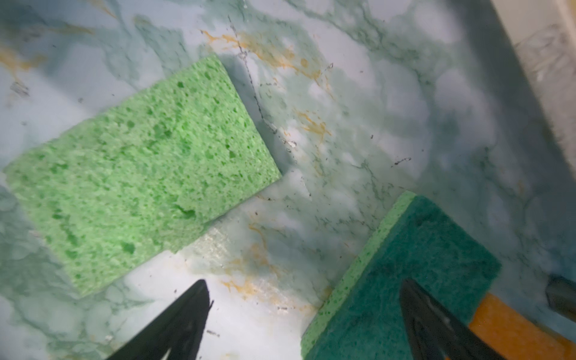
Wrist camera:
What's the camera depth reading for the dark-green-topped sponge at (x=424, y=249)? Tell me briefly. 11.5 cm or so.
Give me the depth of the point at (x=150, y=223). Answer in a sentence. It's about 10.5 cm away.
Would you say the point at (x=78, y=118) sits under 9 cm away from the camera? no
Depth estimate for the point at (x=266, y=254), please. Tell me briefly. Depth: 12.8 cm.
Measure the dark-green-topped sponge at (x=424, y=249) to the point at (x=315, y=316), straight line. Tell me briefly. roughly 7.8 cm
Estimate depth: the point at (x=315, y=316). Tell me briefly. Maybe 13.1 cm.
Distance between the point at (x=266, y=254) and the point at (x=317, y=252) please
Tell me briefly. 3.3 cm
